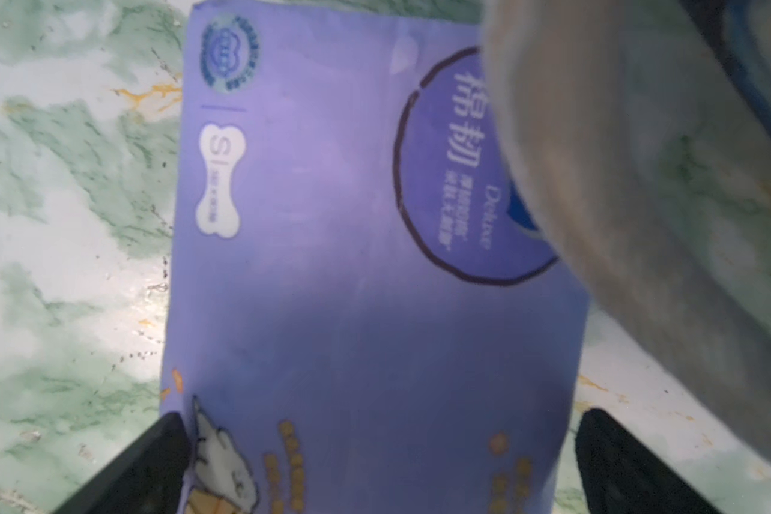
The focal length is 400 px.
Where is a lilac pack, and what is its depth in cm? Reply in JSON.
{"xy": [379, 304], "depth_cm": 8.6}
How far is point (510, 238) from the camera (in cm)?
8.5
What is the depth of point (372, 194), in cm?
8.4
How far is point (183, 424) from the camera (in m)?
0.091
